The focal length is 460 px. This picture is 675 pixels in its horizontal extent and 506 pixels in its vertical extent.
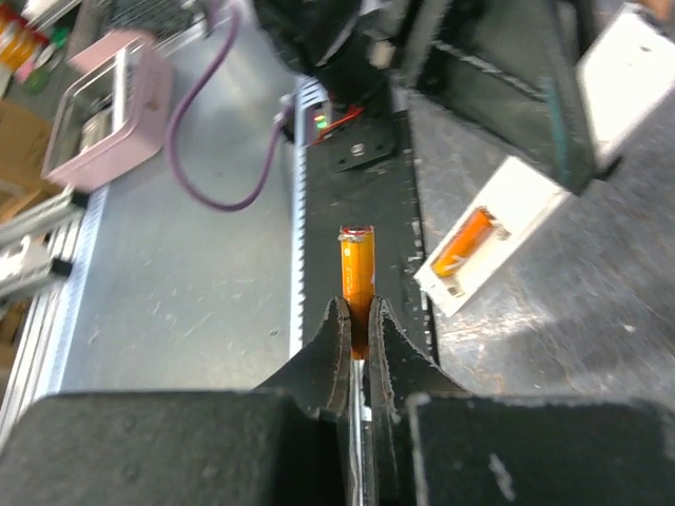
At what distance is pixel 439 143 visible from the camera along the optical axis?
1.304 ft

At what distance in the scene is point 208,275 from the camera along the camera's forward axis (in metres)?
0.49

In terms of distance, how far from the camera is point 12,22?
142.97 inches

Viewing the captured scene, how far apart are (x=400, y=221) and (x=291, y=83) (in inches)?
10.11

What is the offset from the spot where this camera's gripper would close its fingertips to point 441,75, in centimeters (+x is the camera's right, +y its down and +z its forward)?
(3.5, -9.2, 3.9)

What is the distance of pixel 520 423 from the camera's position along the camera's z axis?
0.03m

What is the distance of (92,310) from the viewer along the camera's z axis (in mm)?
587

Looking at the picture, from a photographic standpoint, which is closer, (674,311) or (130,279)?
(674,311)

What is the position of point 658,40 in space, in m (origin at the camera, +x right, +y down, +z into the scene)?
(0.104, -0.069, 0.139)

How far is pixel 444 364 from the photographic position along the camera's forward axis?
0.32 metres

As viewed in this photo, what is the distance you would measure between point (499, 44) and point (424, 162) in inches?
8.98

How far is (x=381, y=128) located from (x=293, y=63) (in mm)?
97

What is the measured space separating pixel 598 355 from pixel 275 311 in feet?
0.87

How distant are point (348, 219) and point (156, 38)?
577 millimetres

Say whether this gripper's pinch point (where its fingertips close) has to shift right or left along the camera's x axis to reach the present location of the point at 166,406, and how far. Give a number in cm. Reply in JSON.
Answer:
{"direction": "left", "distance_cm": 2.1}

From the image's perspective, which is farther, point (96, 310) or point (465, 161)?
point (96, 310)

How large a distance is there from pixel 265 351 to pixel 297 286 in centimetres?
6.5

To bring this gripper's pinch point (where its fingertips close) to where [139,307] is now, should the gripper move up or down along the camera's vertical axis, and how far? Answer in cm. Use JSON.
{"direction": "down", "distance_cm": 4.5}

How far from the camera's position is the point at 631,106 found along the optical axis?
149 mm

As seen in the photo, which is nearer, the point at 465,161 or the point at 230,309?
the point at 465,161

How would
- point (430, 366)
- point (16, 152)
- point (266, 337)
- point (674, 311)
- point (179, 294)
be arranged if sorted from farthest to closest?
point (16, 152) > point (179, 294) > point (266, 337) > point (674, 311) > point (430, 366)

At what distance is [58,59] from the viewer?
368.8 centimetres

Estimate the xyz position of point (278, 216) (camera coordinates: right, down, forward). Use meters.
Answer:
(-0.058, -0.037, 0.467)

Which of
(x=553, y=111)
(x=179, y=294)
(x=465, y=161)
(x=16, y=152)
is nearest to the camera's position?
(x=553, y=111)

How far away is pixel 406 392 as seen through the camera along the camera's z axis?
0.07 m

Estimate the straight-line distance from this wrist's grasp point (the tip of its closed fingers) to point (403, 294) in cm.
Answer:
21.6

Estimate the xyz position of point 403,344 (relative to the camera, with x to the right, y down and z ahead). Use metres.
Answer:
(0.015, 0.020, 0.100)
